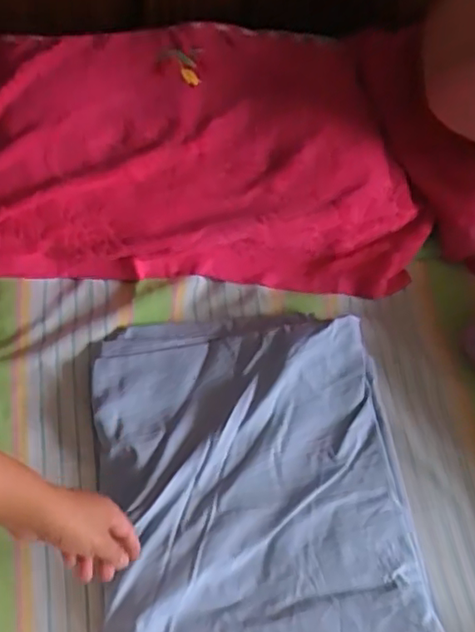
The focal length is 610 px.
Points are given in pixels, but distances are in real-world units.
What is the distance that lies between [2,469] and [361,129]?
2.183 ft

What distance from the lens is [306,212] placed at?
0.807 meters

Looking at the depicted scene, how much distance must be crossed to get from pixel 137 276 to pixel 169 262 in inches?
1.84

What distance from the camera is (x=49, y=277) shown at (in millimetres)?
777

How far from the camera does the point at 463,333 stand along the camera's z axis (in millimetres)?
823

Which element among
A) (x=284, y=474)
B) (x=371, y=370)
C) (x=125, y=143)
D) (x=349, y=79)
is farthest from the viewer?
(x=349, y=79)

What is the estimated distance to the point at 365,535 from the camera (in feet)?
2.113

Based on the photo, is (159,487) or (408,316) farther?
(408,316)

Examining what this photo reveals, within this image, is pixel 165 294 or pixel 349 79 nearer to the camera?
pixel 165 294

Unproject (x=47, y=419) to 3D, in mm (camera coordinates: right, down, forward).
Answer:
(-226, 124, 688)

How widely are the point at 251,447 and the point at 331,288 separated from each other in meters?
0.262

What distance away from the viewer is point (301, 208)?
2.697ft

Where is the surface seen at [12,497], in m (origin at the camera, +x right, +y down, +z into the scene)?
(-0.172, 0.140, 0.433)

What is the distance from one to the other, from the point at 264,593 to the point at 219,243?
16.79 inches

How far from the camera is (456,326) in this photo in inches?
32.70

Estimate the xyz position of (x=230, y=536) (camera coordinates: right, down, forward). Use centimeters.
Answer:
(-0.7, 23.1, 61.3)

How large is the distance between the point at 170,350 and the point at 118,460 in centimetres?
15.3

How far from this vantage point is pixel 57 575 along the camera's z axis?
574 millimetres

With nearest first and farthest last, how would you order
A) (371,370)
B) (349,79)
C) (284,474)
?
(284,474)
(371,370)
(349,79)

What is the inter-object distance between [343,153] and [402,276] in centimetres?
17.9

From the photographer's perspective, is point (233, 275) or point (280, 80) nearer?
point (233, 275)

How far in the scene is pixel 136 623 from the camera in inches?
21.69

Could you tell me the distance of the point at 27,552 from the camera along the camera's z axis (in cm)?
57.8
